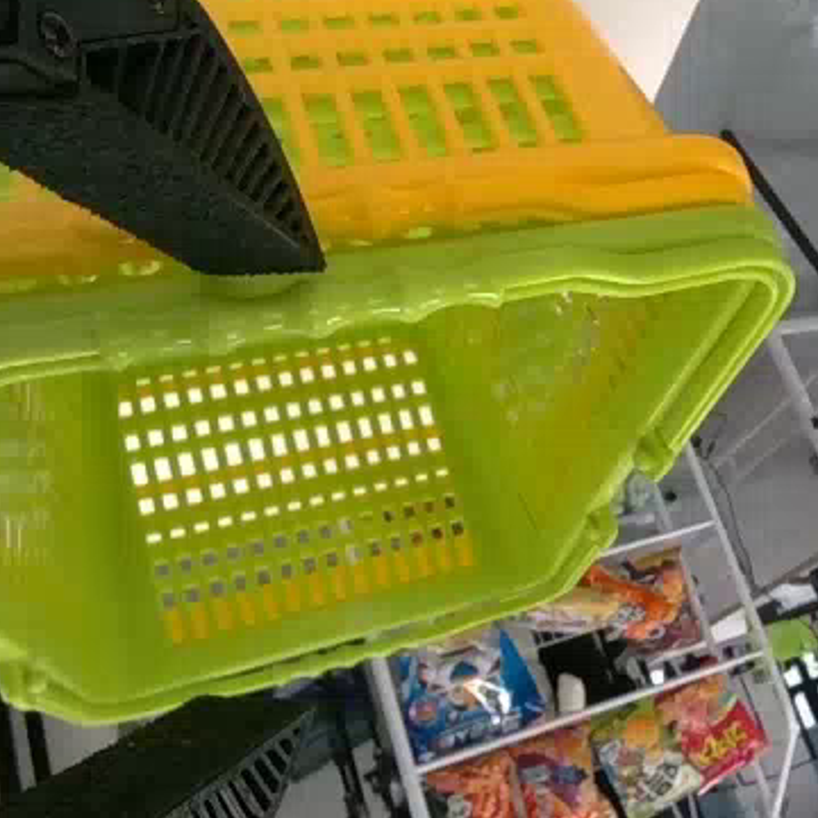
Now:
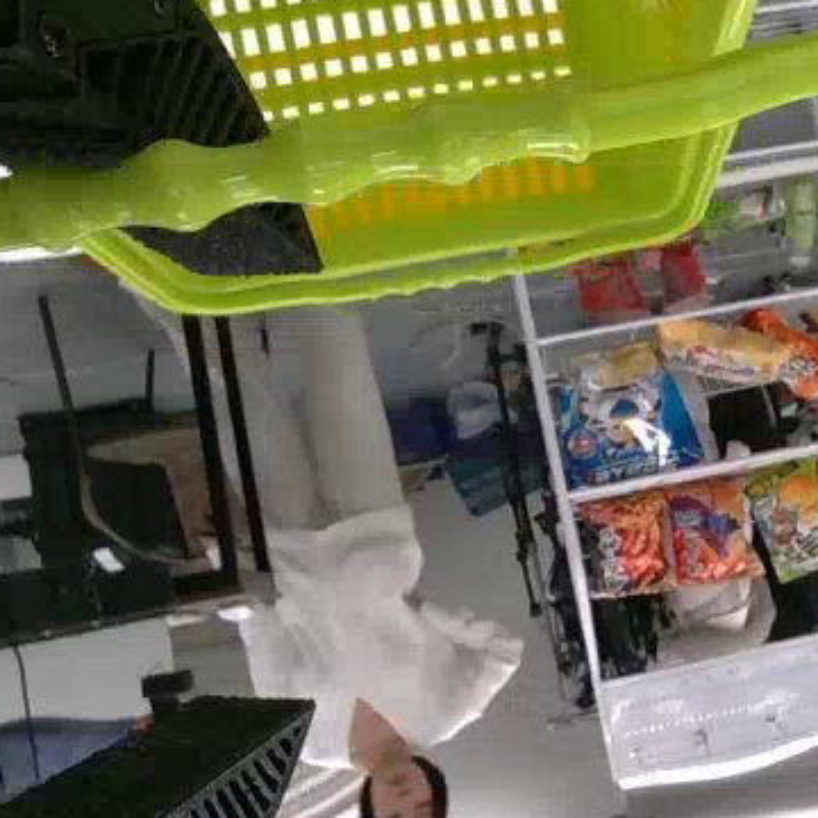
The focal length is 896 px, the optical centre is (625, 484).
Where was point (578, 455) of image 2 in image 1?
[421, 723]
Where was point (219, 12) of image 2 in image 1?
[139, 445]
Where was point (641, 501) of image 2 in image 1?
[488, 762]
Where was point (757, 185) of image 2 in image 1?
hidden
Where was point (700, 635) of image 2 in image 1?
out of view
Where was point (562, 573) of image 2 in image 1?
out of view
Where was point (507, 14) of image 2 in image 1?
[395, 430]
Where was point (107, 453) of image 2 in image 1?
out of view
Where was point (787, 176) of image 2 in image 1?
hidden
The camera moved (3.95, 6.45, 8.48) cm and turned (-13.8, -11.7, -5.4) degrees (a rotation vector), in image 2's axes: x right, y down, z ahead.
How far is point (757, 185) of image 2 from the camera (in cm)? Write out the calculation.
In image 1: hidden, so can't triangulate
Depth ≈ 173.3 cm
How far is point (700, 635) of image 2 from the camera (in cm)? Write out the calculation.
In image 1: out of view, so can't triangulate
Depth ≈ 339.9 cm
